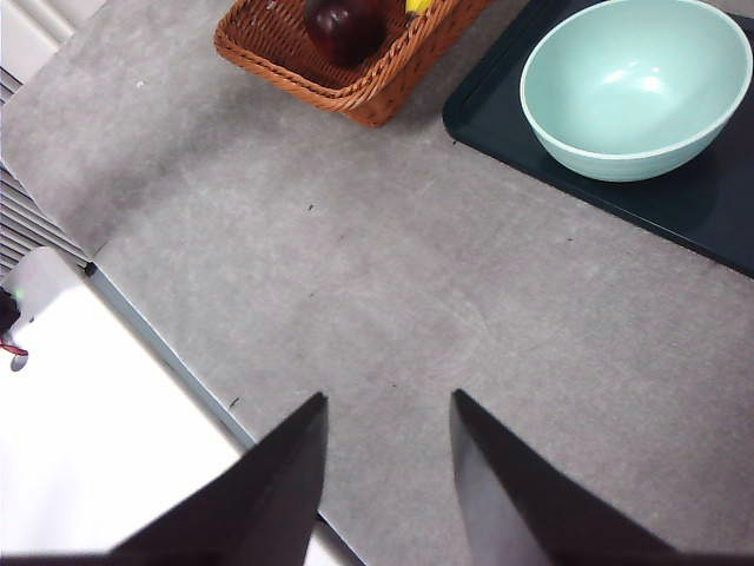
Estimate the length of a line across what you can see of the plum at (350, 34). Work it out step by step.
True size ≈ 6.5 cm
Edges: (309, 34), (385, 34)
Size in pixels = 385 - 309 = 76 px
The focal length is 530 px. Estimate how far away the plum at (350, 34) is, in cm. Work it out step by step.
Depth = focal length * true size / size in pixels = 530 * 6.5 / 76 = 45.3 cm
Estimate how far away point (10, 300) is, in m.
0.484
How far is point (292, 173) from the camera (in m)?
0.442
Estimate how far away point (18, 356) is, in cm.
46.1
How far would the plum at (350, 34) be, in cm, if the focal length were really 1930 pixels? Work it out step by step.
Depth = focal length * true size / size in pixels = 1930 * 6.5 / 76 = 165.1 cm
